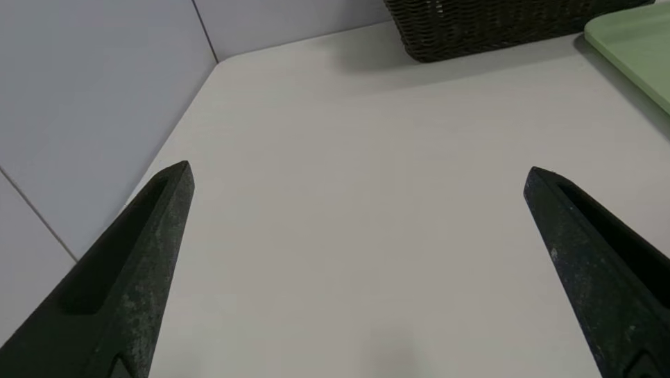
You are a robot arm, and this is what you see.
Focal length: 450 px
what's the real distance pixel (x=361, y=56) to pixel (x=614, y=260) Pixel (x=361, y=56) and pixel (x=614, y=260) sit about 0.475 m from each other.
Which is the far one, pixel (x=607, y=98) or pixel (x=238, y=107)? Of pixel (x=607, y=98) and pixel (x=238, y=107), the one with the larger depth is pixel (x=238, y=107).
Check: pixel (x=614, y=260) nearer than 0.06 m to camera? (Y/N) N.
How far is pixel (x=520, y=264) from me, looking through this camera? Seen from the camera, pixel (x=520, y=264) lies at a depth of 0.241 m.
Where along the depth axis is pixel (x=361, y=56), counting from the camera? In camera coordinates, pixel (x=361, y=56) has a depth of 0.531 m.
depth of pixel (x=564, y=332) From the viewpoint of this photo, pixel (x=564, y=332) is 0.205 m away.
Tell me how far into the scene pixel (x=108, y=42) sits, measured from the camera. In this image, the depth of pixel (x=108, y=42) is roughly 0.408 m.
